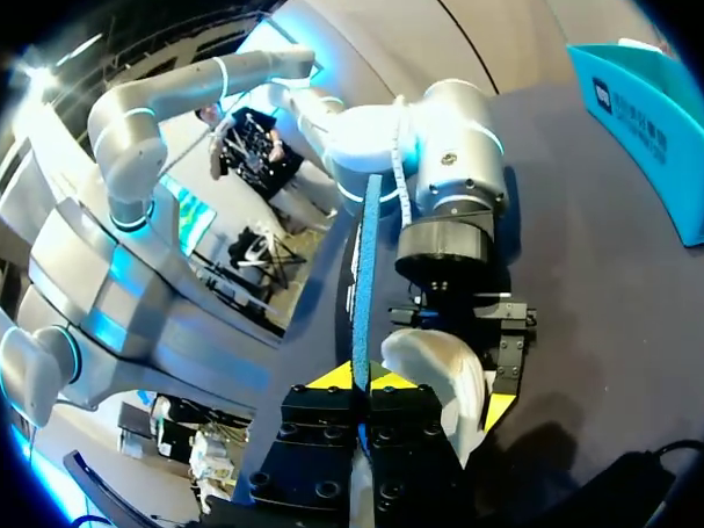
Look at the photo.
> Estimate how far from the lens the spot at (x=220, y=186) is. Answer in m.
2.460 meters
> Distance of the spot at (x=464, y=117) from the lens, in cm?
20.2 centimeters
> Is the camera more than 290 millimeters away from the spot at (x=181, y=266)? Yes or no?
yes
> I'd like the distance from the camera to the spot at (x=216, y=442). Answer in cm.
145.1 centimeters
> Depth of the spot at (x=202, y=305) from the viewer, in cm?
62.3 centimeters
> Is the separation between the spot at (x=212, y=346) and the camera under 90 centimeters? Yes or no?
yes
